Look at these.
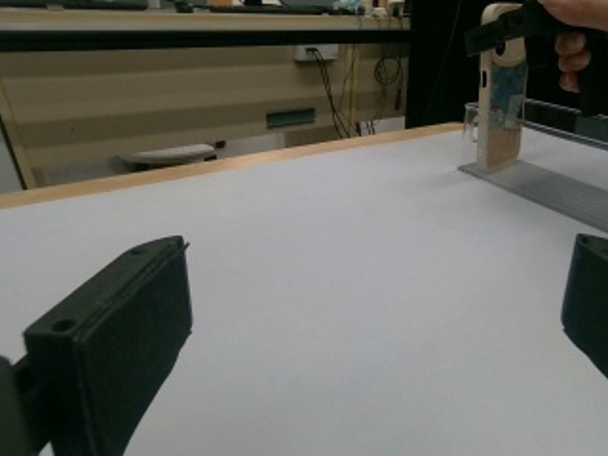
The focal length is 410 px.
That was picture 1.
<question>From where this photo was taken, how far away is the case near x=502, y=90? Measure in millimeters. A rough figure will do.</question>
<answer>412</answer>
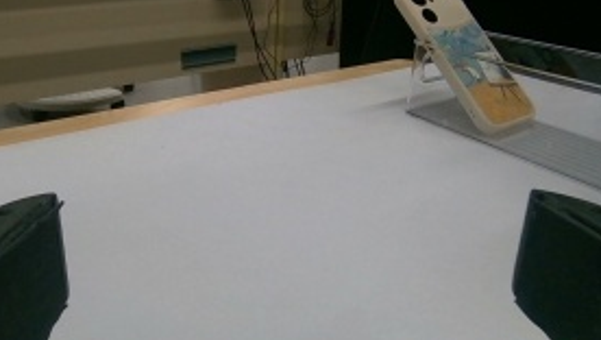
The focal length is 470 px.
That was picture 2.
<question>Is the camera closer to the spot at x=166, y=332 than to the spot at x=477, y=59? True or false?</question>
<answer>True</answer>
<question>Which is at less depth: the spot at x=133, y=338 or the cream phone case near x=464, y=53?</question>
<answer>spot at x=133, y=338</answer>
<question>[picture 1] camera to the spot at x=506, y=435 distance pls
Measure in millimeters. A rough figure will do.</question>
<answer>175</answer>
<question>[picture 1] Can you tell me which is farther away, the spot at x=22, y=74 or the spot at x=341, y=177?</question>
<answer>spot at x=22, y=74</answer>
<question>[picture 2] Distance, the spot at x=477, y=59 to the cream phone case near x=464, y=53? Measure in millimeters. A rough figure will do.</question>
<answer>15</answer>
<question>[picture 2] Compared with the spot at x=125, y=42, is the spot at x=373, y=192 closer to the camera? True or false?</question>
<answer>True</answer>
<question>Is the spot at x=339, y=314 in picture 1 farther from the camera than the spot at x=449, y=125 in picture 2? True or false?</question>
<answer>False</answer>
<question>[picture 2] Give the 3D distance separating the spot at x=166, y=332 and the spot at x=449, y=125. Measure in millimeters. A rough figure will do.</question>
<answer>345</answer>
